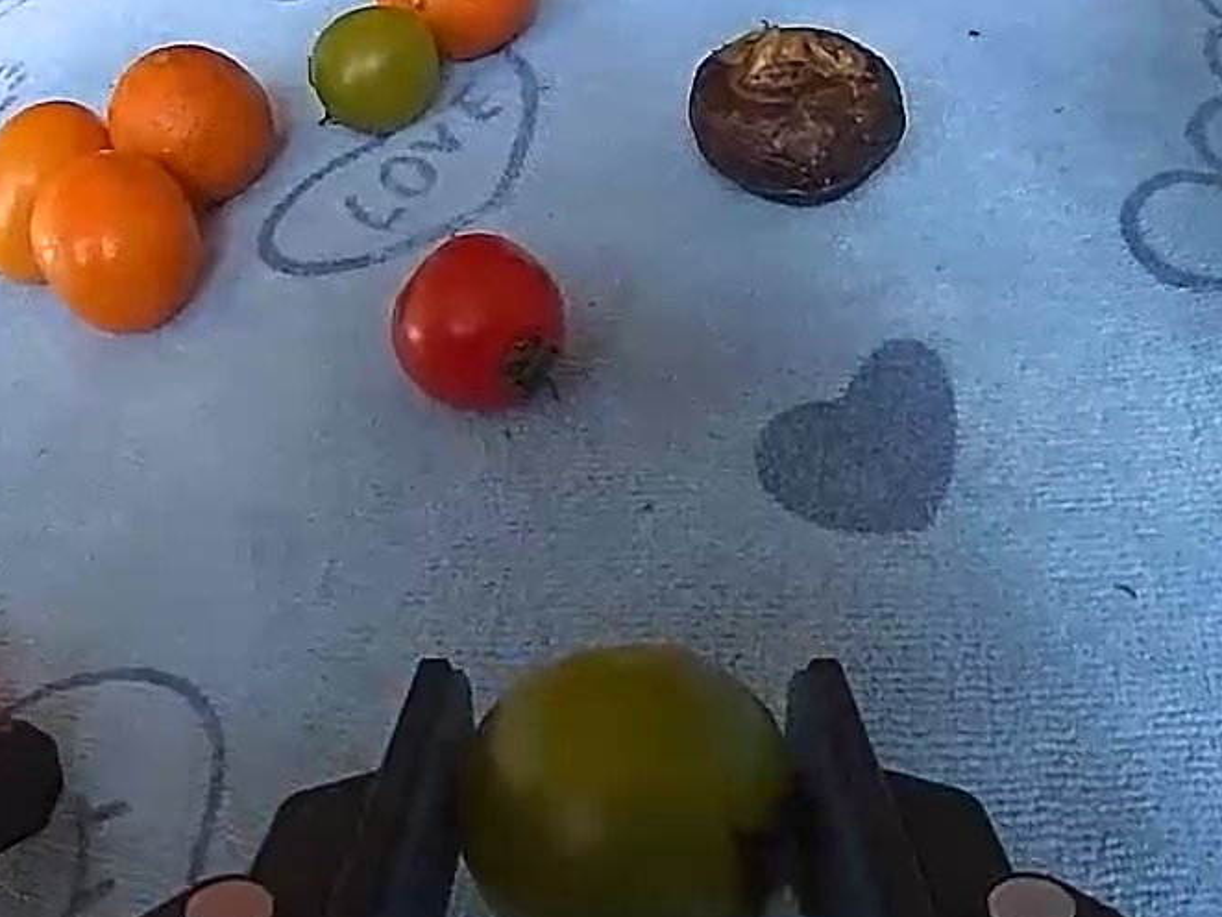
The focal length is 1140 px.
Looking at the green fruit located at (627, 781), would the larger red tomato located at (472, 322) have to come closer to the camera or go farther from it to end up there?
[A] farther [B] closer
[B]
Is the larger red tomato located at (472, 322) too big across to fit between gripper fingers set to 7 centimeters?
[A] Yes [B] No
[B]
As the frame is displayed, does the green fruit located at (627, 781) sit down or up from the larger red tomato located at (472, 322)?
[A] down [B] up
[A]
